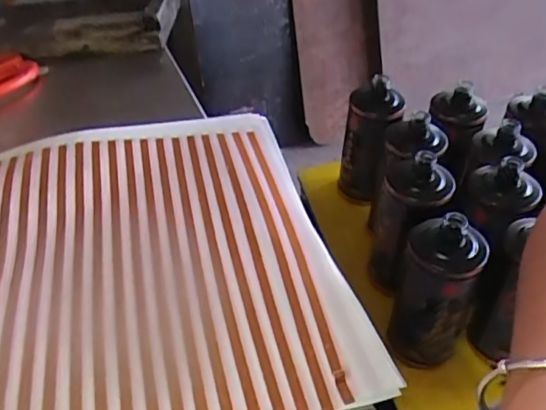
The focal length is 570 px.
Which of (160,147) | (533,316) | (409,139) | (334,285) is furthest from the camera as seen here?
(409,139)

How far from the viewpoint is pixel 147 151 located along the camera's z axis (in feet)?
1.488

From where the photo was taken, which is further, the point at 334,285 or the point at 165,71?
the point at 165,71

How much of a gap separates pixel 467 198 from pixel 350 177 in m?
0.249

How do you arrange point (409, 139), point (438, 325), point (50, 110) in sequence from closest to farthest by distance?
point (50, 110), point (438, 325), point (409, 139)

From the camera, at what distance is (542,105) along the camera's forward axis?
2.693 ft

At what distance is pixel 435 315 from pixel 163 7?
17.69 inches

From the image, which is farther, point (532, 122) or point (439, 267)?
point (532, 122)

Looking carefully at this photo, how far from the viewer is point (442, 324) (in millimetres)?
625

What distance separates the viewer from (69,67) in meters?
0.600

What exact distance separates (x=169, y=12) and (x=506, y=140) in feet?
1.518

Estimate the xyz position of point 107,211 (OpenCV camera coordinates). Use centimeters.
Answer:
(-12.0, 0.5, 40.8)

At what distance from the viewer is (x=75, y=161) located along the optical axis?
1.438ft

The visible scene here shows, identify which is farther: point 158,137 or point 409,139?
point 409,139

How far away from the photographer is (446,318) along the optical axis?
24.47 inches

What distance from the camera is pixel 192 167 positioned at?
17.04 inches

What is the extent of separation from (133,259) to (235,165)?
11.0cm

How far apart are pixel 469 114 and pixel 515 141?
0.100 metres

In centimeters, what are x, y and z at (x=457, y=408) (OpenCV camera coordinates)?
(20.5, 22.5, 63.4)

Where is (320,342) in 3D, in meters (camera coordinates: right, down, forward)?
(0.027, 0.078, 0.323)

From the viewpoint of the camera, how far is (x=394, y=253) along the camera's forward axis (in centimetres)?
69.2

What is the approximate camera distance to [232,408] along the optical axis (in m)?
0.291

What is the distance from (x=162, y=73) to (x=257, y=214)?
246 millimetres
